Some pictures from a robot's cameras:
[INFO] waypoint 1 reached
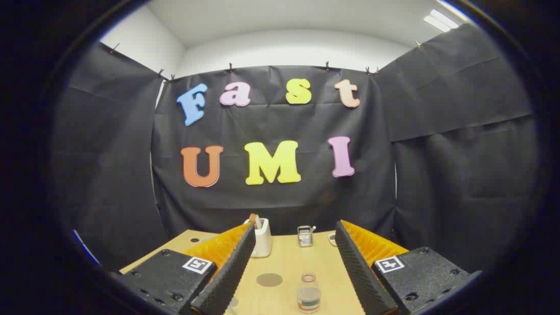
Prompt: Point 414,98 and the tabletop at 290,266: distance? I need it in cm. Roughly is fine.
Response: roughly 131 centimetres

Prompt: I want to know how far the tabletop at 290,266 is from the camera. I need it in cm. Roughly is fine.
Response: Estimated at 54 centimetres.

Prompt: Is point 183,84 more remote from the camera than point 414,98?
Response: yes

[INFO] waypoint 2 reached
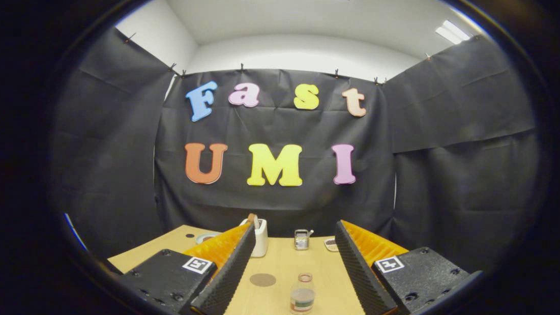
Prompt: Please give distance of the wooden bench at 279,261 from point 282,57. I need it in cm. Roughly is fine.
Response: Close to 176 centimetres.

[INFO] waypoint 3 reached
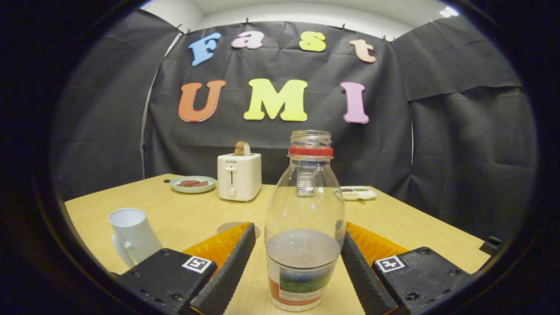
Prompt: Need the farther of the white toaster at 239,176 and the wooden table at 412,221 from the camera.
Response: It's the white toaster.

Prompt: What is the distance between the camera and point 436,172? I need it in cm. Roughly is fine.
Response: Somewhere near 62 centimetres.

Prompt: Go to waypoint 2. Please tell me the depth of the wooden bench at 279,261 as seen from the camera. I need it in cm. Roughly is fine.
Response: Estimated at 59 centimetres.

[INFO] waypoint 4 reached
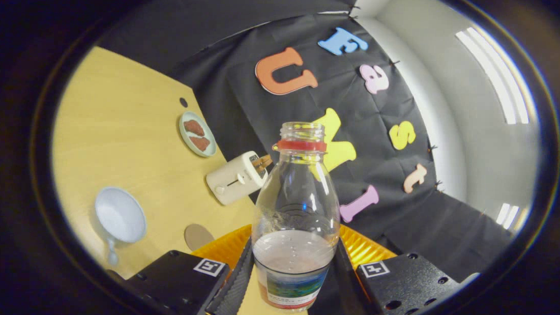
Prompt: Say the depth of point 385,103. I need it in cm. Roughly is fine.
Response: Somewhere near 89 centimetres.

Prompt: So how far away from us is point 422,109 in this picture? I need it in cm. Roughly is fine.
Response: I'd say 96 centimetres.

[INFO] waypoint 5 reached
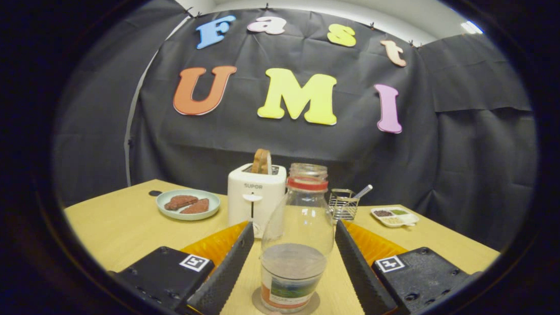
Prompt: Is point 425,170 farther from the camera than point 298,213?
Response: yes

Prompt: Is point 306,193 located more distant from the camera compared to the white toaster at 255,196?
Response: no

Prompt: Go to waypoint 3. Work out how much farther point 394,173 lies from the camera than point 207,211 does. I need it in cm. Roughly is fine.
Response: 42 centimetres behind.

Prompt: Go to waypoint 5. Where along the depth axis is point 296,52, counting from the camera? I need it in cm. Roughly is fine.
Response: The depth is 68 centimetres.

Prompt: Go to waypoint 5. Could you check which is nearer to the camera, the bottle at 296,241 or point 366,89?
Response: The bottle at 296,241 is the nearer one.

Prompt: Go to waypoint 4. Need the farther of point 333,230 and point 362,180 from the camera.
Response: Point 362,180 is further away.

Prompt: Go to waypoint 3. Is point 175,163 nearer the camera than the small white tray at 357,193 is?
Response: no

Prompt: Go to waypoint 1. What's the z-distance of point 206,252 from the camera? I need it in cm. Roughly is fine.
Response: The camera is 9 centimetres from point 206,252.

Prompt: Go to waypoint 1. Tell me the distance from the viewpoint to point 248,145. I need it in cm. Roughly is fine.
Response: 106 centimetres, roughly.

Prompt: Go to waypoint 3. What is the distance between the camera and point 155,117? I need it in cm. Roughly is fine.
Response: It's about 89 centimetres away.

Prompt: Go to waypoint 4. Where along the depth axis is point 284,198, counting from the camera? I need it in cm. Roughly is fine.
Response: Its depth is about 10 centimetres.

